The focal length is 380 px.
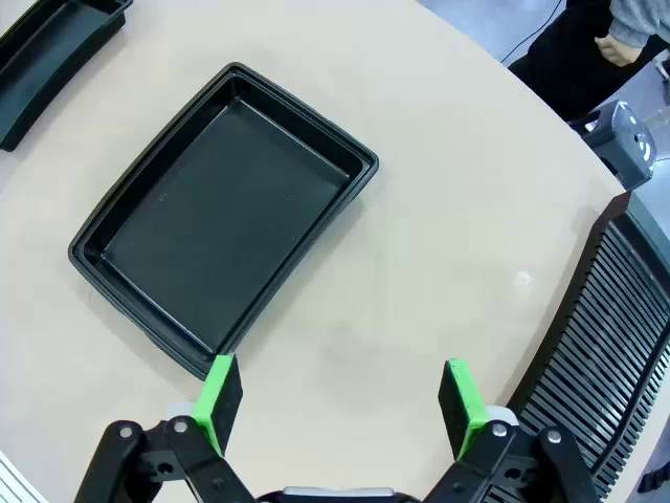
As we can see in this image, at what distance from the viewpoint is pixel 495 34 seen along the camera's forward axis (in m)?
1.483

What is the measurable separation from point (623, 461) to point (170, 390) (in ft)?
1.418

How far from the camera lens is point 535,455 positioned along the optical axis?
0.271ft

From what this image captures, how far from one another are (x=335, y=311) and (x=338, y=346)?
2.5 cm

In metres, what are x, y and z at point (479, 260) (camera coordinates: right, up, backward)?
(0.118, 0.000, -0.291)

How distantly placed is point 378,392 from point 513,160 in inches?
9.29

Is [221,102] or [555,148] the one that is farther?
[555,148]

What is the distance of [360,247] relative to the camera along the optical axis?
276 millimetres

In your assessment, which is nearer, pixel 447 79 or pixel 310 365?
pixel 310 365

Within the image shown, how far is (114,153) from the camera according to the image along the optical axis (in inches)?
10.11

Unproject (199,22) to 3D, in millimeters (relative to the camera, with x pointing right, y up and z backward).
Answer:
(-128, 224, -286)

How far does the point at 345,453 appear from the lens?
251 millimetres

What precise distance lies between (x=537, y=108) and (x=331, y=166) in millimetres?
235

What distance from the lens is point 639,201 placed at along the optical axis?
280 mm

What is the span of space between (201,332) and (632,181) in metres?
1.454

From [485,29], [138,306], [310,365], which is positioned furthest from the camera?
[485,29]

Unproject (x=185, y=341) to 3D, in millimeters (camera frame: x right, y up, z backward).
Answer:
(-101, -54, -235)

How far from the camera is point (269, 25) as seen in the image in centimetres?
29.5

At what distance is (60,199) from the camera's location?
0.244 meters

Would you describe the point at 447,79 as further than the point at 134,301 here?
Yes

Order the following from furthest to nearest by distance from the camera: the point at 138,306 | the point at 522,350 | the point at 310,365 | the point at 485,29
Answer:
1. the point at 485,29
2. the point at 522,350
3. the point at 310,365
4. the point at 138,306

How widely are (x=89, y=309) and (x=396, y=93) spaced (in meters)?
0.306

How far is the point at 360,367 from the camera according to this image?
26.3cm
